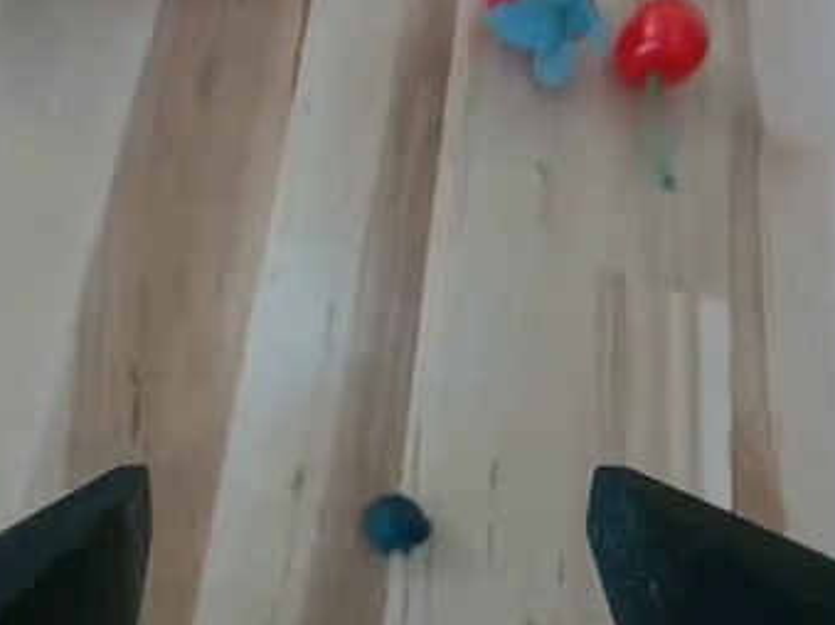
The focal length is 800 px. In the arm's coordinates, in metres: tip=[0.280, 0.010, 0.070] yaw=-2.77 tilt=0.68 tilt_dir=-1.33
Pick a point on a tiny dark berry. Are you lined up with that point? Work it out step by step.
Tiny dark berry: at (395, 522)
Where the gripper would land if lowered vertically: (321, 565)
Error right in the picture ~ 0.016 m
Error up in the picture ~ 0.009 m
Picture right, in the arm's axes = (cos(yaw), sin(yaw)) = (cos(-2.77), sin(-2.77)) = (-0.932, -0.363)
Picture up, in the arm's axes = (-sin(yaw), cos(yaw)) = (0.363, -0.932)
Move = error right * picture right + error up * picture up = 0.016 * (-0.932, -0.363) + 0.009 * (0.363, -0.932) = (-0.012, -0.014) m
Goal = tip + move = (0.280, 0.010) + (-0.012, -0.014) = (0.268, -0.004) m
Length of the move = sqrt((-0.012)**2 + (-0.014)**2) = 0.018 m
Lined up (within 0.02 m)? 0.018 < 0.02, so yes
